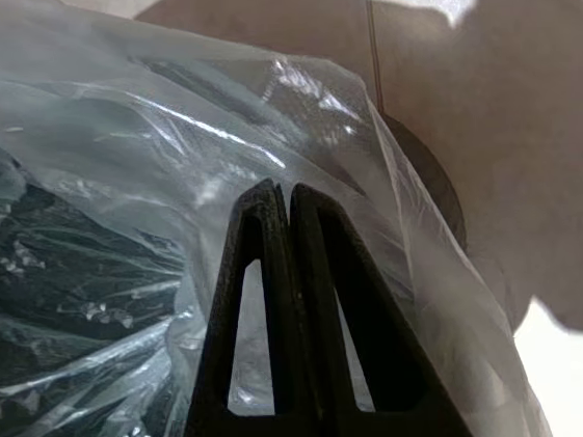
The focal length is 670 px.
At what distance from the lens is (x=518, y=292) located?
0.420 metres

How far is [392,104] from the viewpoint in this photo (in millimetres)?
424

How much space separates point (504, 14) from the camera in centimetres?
39.3

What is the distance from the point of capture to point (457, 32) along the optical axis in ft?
1.322

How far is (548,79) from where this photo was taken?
39.2cm

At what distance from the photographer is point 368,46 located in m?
0.422

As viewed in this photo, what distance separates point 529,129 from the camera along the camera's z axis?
1.314 feet

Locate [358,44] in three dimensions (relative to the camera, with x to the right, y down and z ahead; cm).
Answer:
(4.0, -10.8, 42.4)

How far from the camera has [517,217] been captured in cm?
41.3

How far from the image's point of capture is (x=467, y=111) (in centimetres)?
41.0

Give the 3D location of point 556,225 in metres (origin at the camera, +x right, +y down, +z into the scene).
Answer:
(0.154, 0.005, 0.406)
